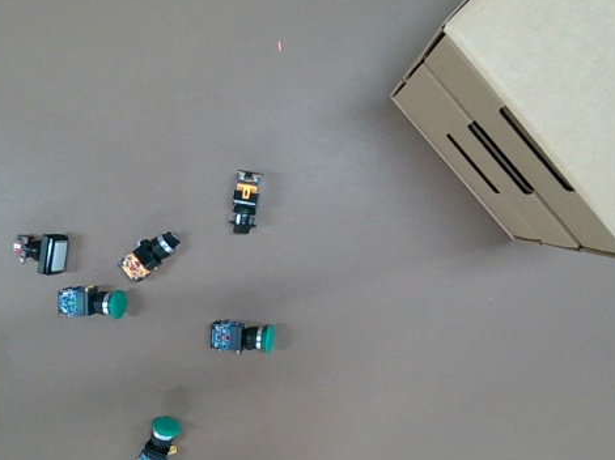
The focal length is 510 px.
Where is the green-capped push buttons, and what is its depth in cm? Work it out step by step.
Pixel: (242, 336)
Edge pixels: (210, 334), (273, 341)
Size in the image = √((273 − 210)² + (341 − 334)²) = 63 px
True size ≈ 8.0 cm
Distance from the camera = focal length × true size ÷ size in the image = 510 × 8.0 ÷ 63 = 64.8 cm
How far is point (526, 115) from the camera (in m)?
0.382
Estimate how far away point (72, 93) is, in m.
0.620
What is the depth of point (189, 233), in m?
0.651
